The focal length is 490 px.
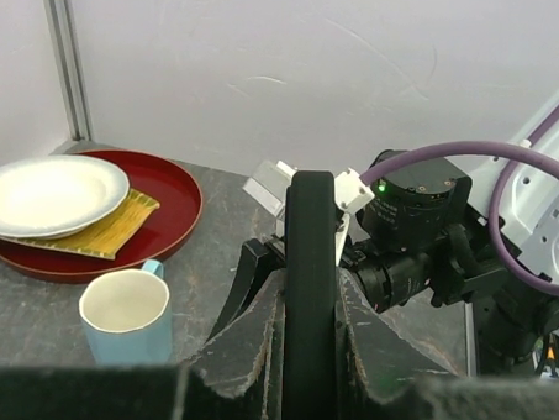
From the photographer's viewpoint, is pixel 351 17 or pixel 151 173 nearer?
pixel 351 17

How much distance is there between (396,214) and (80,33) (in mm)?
743

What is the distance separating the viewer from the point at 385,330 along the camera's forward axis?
0.096 meters

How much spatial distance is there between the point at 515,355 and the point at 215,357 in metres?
0.573

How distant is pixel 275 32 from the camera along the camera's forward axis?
763 millimetres

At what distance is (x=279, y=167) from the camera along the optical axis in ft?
0.922

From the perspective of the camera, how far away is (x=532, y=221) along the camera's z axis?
377 millimetres

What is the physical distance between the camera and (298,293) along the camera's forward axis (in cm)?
11.1

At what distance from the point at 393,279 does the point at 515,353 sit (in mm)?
318

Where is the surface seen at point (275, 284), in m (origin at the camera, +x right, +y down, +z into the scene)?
(-0.001, 0.020, 0.130)

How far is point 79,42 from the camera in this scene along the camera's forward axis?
86.3 cm

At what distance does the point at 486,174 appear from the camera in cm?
37.7

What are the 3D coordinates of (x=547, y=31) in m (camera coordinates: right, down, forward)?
(0.379, -0.253, 0.656)

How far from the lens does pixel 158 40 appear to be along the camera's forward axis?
0.823 metres

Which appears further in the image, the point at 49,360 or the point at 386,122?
the point at 386,122

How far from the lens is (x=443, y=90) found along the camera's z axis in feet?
2.425

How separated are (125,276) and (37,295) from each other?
7.37 inches

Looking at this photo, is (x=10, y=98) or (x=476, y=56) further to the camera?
(x=10, y=98)

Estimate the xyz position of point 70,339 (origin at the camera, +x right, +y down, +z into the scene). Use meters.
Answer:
(-0.238, 0.148, 0.569)

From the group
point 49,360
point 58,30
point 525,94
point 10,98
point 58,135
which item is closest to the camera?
point 49,360

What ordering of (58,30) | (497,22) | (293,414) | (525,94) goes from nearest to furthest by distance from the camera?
(293,414), (497,22), (525,94), (58,30)

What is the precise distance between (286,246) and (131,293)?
0.411m

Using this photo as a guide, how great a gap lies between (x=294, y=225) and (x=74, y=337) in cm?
52.7
